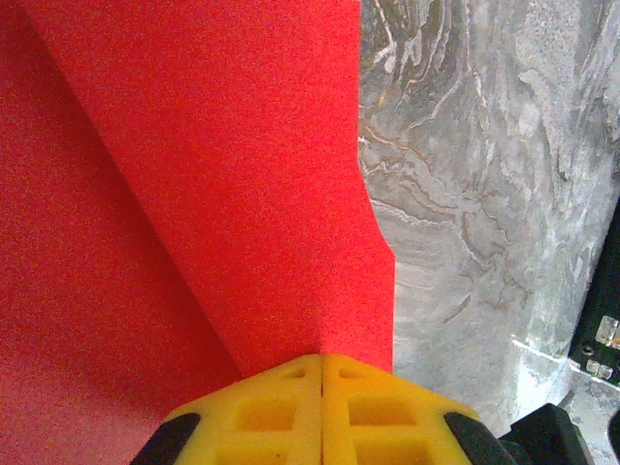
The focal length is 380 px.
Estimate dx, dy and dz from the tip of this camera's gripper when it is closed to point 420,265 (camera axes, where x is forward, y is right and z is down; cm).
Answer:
(4.7, 3.8, -2.3)

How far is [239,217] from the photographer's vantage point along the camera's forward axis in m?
0.07

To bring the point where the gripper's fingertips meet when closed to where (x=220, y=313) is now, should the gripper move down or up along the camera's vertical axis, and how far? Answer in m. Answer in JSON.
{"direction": "up", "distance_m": 0.020}

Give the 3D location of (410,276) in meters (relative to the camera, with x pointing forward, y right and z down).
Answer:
(0.137, 0.034, 0.016)

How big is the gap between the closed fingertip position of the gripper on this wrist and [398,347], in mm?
62

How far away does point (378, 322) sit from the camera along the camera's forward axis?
0.10 m

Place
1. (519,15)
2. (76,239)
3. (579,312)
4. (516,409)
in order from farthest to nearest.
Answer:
(579,312), (516,409), (519,15), (76,239)

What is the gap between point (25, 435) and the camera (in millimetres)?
60

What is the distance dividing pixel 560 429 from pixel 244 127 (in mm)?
169

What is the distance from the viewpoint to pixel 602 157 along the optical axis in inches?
11.22

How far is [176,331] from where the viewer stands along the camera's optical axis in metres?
0.07

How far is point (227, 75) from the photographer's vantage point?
61 millimetres

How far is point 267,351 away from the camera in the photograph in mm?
82

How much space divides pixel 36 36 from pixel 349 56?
0.05 metres

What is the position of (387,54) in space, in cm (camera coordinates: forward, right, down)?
(9.7, 1.9, -4.6)

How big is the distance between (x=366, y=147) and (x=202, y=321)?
6.1 centimetres

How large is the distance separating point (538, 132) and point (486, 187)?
0.170ft

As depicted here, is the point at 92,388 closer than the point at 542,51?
Yes

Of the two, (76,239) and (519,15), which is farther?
(519,15)

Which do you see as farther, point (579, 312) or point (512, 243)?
point (579, 312)

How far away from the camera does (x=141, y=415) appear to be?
2.74 inches

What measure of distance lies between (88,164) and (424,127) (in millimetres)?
95

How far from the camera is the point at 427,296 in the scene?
5.95 inches

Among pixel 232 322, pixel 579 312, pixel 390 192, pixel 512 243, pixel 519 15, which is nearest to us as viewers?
pixel 232 322

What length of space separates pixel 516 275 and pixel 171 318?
0.21 meters

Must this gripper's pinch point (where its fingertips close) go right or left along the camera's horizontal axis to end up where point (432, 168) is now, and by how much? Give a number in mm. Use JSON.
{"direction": "right", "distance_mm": 38}

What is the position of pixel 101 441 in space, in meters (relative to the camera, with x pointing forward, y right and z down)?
(0.067, -0.038, 0.037)
